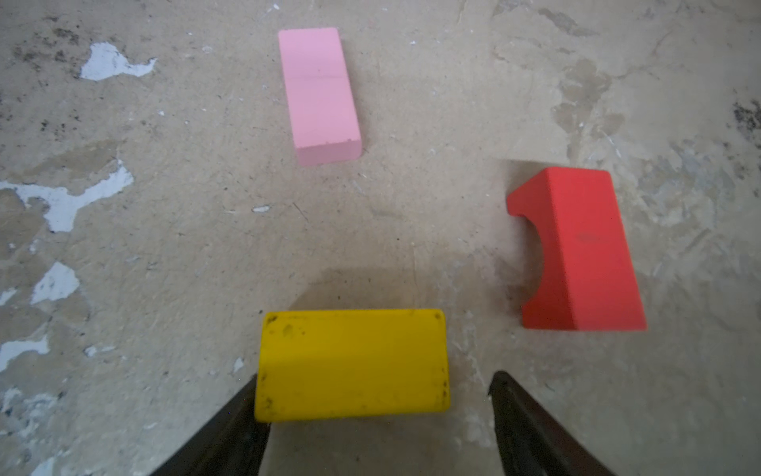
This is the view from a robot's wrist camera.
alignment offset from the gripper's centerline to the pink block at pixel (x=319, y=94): Left: 0.025 m, up: 0.087 m
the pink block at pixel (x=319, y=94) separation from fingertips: 0.117 m
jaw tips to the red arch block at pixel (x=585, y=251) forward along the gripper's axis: 0.025 m
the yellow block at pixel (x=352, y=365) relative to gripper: Left: 0.007 m, up: 0.018 m, back: 0.005 m
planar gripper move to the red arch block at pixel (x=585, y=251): Right: 0.078 m, up: 0.038 m
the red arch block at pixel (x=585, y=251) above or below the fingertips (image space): Above
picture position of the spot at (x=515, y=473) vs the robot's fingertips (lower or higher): Lower
